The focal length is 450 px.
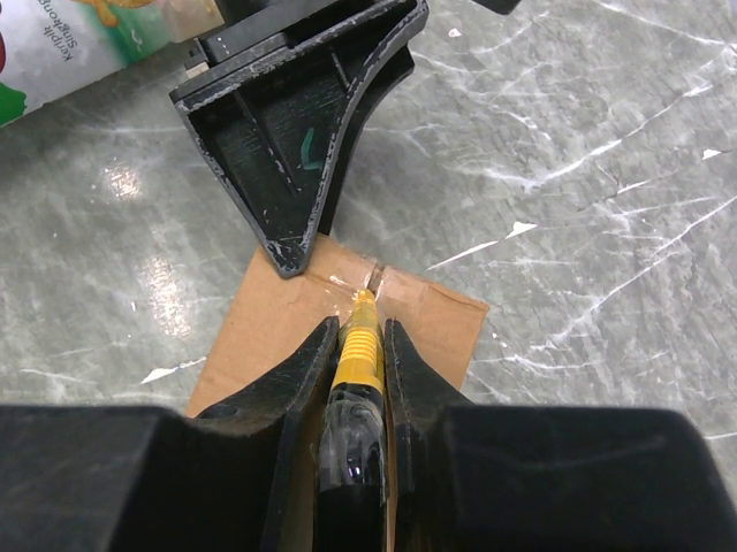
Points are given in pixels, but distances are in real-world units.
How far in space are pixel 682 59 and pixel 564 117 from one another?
134 millimetres

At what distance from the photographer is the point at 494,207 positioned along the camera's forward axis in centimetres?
37.2

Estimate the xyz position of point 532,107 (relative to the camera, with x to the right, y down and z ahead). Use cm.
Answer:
(13.3, -14.2, 38.6)

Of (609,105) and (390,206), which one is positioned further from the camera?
(609,105)

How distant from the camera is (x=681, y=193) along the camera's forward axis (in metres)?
0.39

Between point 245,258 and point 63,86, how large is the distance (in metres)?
0.17

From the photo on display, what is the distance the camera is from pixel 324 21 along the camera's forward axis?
7.06 inches

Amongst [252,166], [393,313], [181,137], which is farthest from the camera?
[181,137]

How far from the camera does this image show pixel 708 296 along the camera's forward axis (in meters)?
0.39

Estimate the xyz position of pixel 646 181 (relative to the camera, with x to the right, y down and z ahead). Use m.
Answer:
(0.235, -0.081, 0.391)

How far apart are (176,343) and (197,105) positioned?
0.21 meters

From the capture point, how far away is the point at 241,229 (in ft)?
1.13

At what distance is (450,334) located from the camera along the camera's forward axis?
0.21 meters

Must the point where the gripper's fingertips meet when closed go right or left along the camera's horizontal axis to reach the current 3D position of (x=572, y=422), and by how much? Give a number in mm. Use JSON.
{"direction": "right", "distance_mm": 20}

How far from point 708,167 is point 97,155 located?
0.51 meters

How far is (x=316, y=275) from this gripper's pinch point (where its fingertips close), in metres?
0.07

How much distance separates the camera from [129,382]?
323mm

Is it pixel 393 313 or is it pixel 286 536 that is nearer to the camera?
pixel 286 536

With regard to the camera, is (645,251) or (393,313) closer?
(393,313)

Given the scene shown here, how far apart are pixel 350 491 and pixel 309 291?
0.13 m

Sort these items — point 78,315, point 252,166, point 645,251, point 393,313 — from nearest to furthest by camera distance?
point 252,166 < point 393,313 < point 78,315 < point 645,251

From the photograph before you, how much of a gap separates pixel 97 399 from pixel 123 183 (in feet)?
0.52

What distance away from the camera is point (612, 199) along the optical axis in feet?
1.26

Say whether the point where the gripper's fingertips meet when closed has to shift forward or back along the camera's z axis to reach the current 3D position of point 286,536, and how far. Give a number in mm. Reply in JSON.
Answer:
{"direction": "back", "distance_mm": 75}

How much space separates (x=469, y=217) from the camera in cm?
36.8

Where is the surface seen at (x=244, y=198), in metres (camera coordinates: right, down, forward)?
(-0.055, -0.031, 0.188)

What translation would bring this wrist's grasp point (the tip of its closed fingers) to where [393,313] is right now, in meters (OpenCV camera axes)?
(0.013, 0.000, 0.062)
